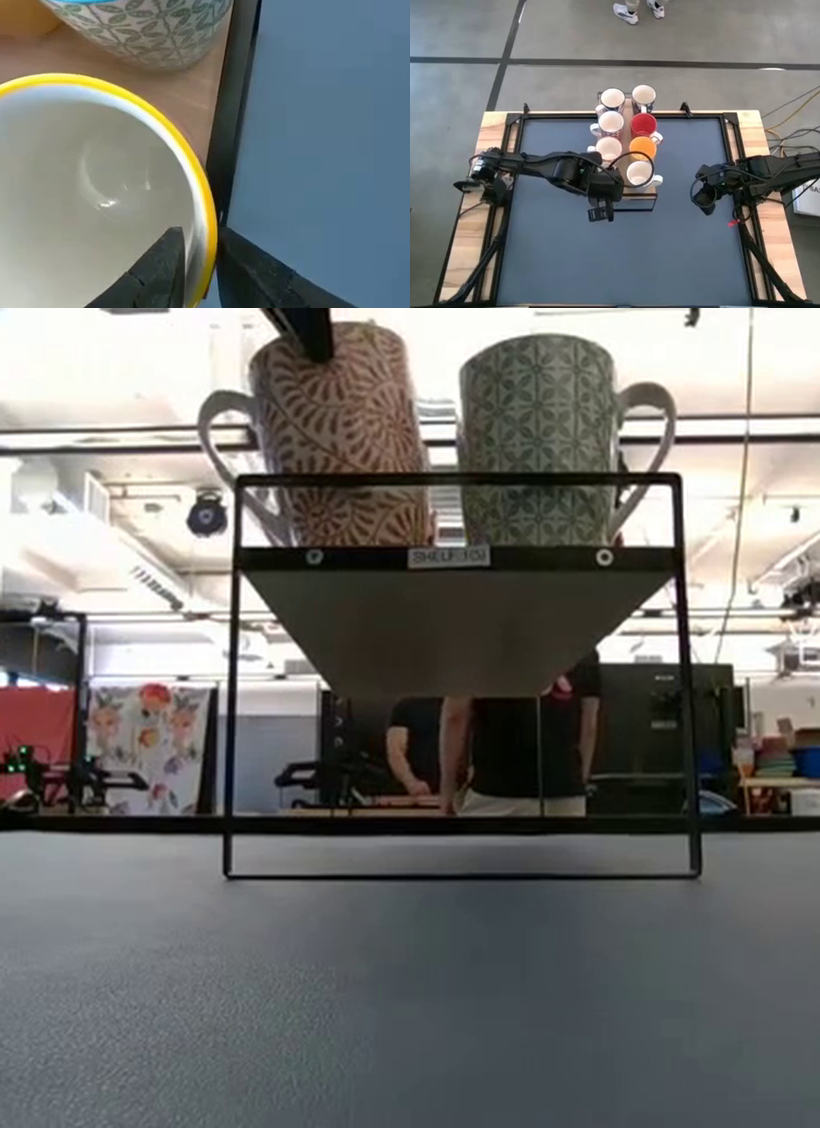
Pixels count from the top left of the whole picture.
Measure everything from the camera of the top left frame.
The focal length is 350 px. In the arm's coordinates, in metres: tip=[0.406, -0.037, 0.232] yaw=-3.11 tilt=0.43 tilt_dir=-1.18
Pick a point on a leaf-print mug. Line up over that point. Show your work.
Leaf-print mug: at (143, 20)
Going straight down, the gripper lands at: (219, 212)
Gap right in the image ≈ -0.019 m
Gap up in the image ≈ 0.075 m
Image right, in the arm's axes = (cos(yaw), sin(yaw)) = (cos(-3.11), sin(-3.11)) = (-1.000, -0.032)
Image up, in the arm's axes = (-sin(yaw), cos(yaw)) = (0.032, -1.000)
Move = gap right × image right + gap up × image up = -0.019 × (-1.000, -0.032) + 0.075 × (0.032, -1.000) = (0.021, -0.074) m
Goal = tip + move = (0.406, -0.037) + (0.021, -0.074) = (0.427, -0.111) m
Length of the move = √(0.021² + (-0.074)²) = 0.077 m
Lined up before the move (within 0.02 m)? 0.077 ≥ 0.02, so no
